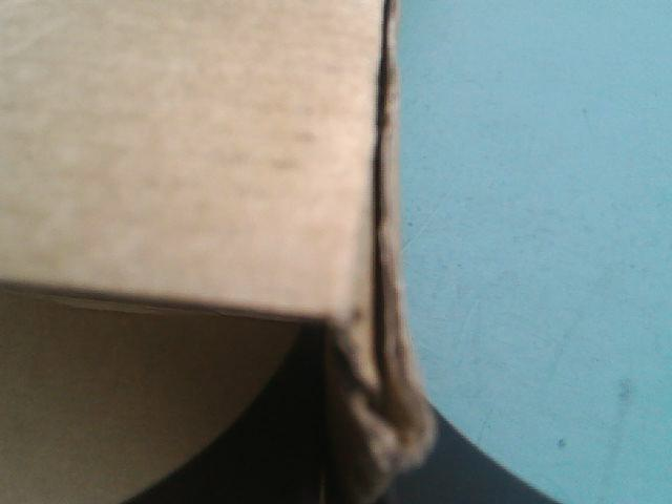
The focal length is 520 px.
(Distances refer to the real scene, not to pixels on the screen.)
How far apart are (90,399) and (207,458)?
0.161 meters

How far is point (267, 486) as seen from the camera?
0.203 ft

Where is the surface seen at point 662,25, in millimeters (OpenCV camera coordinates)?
(183, -113, 293)

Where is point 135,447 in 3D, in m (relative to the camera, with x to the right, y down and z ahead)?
(-0.077, 0.085, 0.203)

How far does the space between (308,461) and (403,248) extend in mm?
181

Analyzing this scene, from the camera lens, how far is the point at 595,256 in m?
0.246

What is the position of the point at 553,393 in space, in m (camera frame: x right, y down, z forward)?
(0.094, 0.071, 0.225)

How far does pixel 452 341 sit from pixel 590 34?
0.191 meters

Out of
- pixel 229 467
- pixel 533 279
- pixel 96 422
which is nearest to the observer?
pixel 229 467

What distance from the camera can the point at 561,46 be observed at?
0.287m

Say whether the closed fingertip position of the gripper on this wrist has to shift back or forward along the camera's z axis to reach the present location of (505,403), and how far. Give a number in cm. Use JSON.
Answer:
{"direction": "forward", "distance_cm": 10.1}

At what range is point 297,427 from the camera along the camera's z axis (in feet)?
0.255

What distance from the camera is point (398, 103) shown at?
0.272 metres

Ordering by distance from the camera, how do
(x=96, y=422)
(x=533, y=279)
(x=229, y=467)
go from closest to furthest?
(x=229, y=467) → (x=96, y=422) → (x=533, y=279)

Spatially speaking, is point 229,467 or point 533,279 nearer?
point 229,467

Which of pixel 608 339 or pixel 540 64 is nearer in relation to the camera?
pixel 608 339

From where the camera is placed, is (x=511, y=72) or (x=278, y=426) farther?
(x=511, y=72)

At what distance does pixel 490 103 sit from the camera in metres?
0.274

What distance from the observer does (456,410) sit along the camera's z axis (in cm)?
22.2

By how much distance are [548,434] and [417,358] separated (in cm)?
6.1

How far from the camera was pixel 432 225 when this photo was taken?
25.1cm

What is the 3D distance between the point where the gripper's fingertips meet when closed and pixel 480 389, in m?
0.126

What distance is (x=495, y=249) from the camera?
247mm

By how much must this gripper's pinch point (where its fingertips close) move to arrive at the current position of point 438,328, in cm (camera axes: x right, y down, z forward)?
(4.5, 1.3, 11.2)

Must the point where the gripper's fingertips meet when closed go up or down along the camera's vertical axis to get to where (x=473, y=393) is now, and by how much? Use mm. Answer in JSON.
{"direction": "down", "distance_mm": 39}

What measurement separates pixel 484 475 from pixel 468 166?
21.1cm

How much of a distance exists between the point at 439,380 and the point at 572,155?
13.3 centimetres
